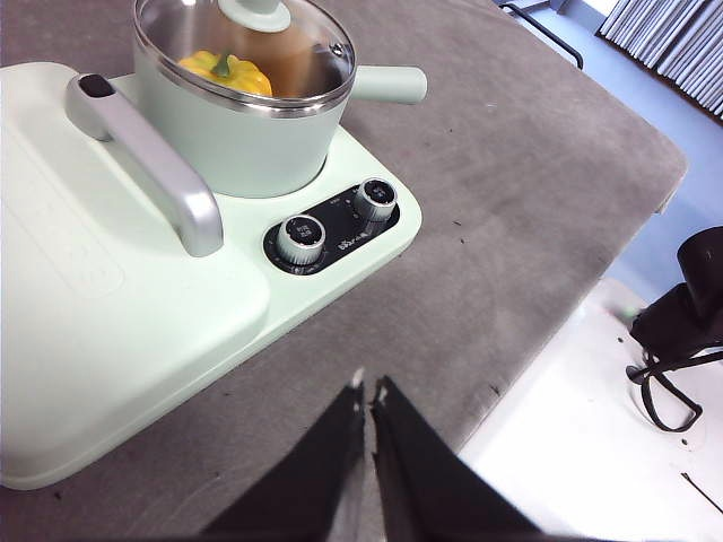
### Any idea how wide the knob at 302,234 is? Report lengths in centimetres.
3 cm

